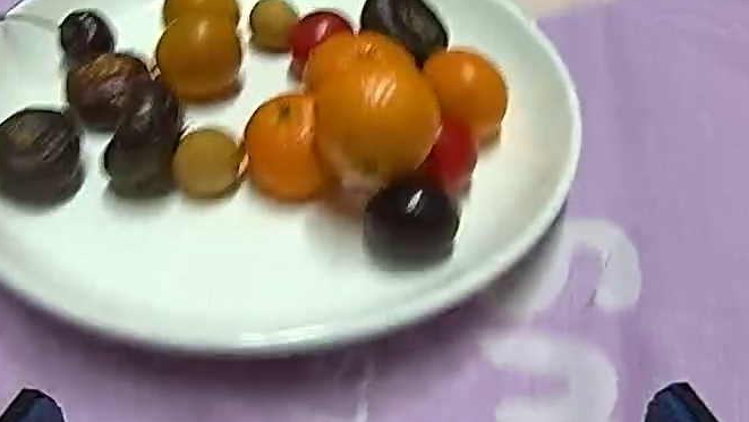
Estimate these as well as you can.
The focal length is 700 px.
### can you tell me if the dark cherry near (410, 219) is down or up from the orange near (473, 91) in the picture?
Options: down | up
down

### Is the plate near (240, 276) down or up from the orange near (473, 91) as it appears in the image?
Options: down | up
down

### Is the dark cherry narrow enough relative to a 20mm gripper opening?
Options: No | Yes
No

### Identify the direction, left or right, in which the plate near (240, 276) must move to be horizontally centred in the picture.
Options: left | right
right

